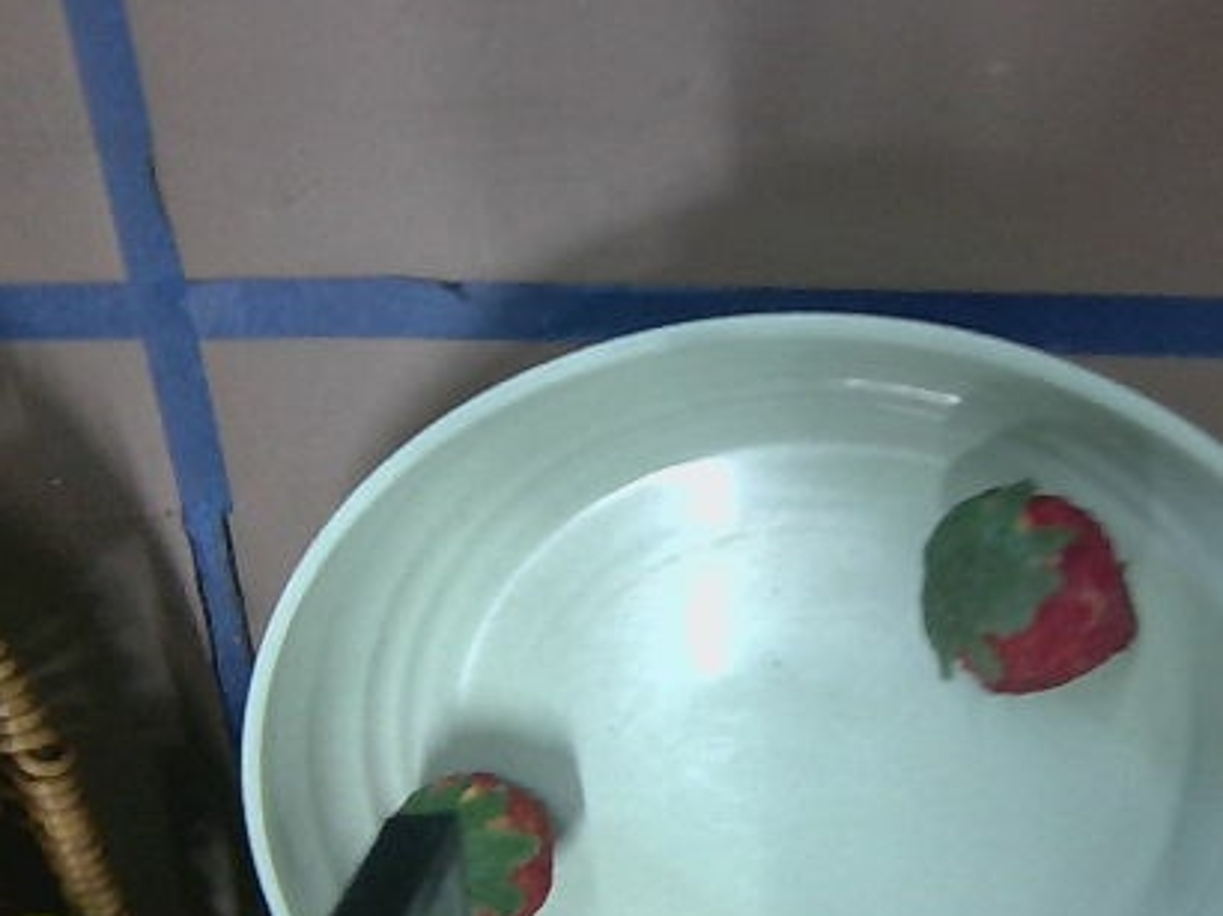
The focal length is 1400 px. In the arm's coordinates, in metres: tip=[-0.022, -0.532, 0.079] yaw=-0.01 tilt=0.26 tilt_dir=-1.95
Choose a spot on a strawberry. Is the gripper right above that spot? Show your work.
Strawberry: at (1027, 592)
Going straight down, the gripper lands at: (903, 543)
Offset right in the picture ≈ 0.019 m
Offset up in the picture ≈ 0.003 m
Picture right, in the arm's axes = (cos(yaw), sin(yaw)) = (cos(-0.01), sin(-0.01)) = (1.000, -0.010)
Picture up, in the arm's axes = (-sin(yaw), cos(yaw)) = (0.010, 1.000)
Move = offset right × picture right + offset up × picture up = 0.019 × (1.000, -0.010) + 0.003 × (0.010, 1.000) = (0.019, 0.003) m
Goal = tip + move = (-0.022, -0.532) + (0.019, 0.003) = (-0.003, -0.529) m
Distance to move = √(0.019² + 0.003²) = 0.019 m
Lined up (within 0.02 m)? 0.019 < 0.02, so yes
